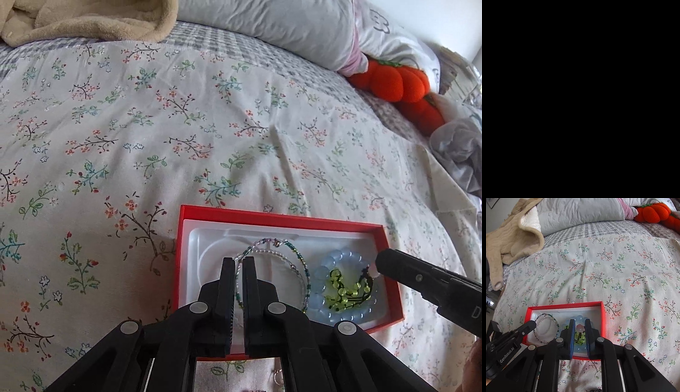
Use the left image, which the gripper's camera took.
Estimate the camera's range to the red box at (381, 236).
17.3 cm.
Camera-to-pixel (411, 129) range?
52.0 cm.
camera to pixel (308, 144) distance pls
33.1 cm.
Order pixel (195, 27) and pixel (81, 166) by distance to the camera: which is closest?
Pixel (81, 166).
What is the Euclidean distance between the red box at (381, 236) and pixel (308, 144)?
20.3 cm.
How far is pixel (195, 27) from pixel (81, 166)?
49.7 cm.
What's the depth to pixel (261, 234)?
15.7 cm.
